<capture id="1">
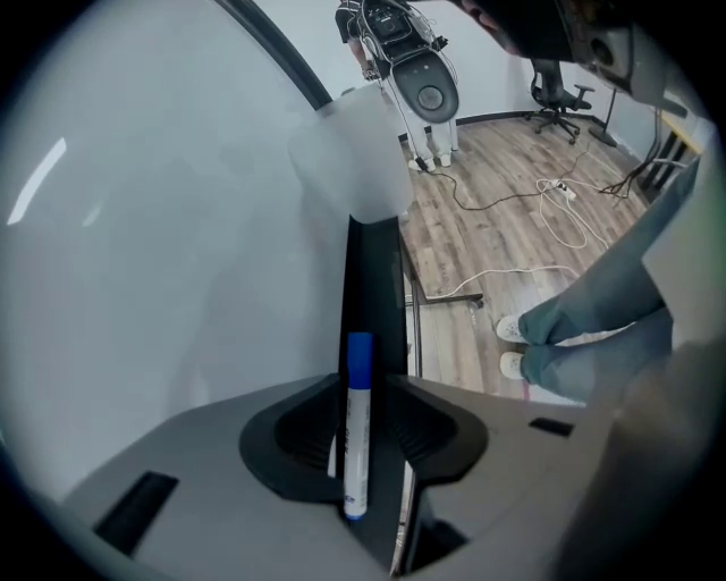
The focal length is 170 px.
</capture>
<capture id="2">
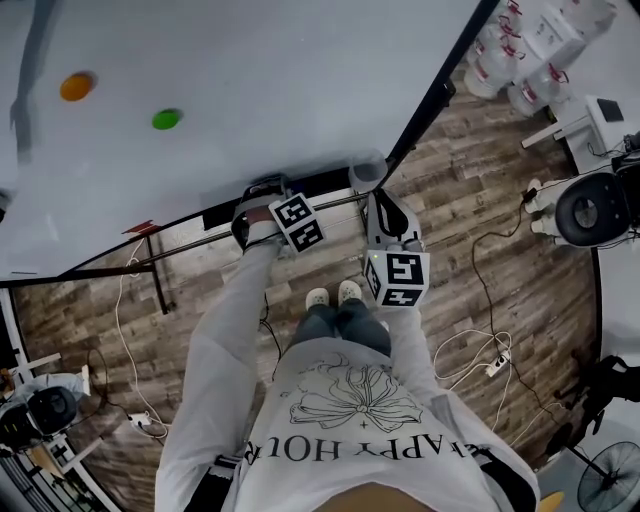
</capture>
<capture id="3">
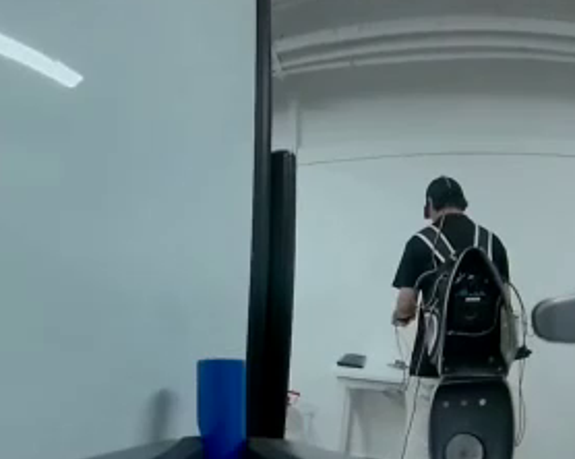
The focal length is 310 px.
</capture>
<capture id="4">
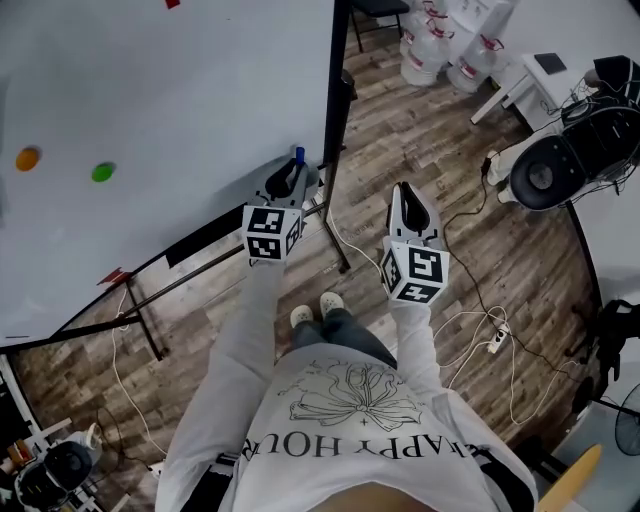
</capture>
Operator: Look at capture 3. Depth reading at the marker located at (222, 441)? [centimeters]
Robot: 9.2
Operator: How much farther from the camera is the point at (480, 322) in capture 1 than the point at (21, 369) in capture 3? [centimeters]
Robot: 65.8
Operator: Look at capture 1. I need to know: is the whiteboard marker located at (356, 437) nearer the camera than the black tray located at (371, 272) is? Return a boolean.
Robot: True
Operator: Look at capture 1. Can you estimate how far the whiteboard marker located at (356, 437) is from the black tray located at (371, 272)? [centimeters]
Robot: 12.7
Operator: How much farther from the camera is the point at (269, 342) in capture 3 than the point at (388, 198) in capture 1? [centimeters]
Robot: 5.6
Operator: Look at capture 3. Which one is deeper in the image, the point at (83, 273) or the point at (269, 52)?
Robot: point at (269, 52)
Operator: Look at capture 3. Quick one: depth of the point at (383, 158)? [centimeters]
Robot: 240.8
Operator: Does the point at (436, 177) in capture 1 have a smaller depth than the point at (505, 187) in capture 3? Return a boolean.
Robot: True
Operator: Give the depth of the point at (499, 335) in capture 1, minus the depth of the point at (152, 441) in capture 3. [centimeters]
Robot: 55.2
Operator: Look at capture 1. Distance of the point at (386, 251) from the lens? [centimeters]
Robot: 14.7
